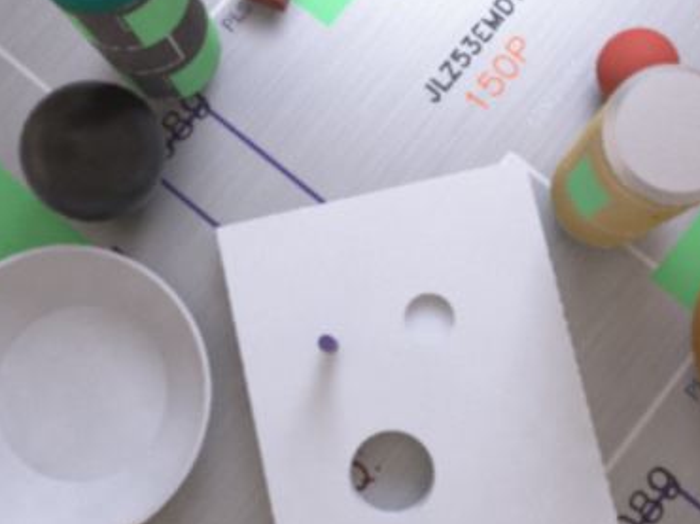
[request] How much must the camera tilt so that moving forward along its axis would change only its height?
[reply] 7°.
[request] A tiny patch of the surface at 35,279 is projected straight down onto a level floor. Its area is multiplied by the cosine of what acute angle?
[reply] 51°.
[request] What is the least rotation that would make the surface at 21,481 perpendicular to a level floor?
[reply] 42°.
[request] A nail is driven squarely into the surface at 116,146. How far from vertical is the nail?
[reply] 34°.
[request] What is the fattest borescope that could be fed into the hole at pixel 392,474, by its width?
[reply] 4 cm.
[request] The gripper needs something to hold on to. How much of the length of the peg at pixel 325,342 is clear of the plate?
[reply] 4 cm.
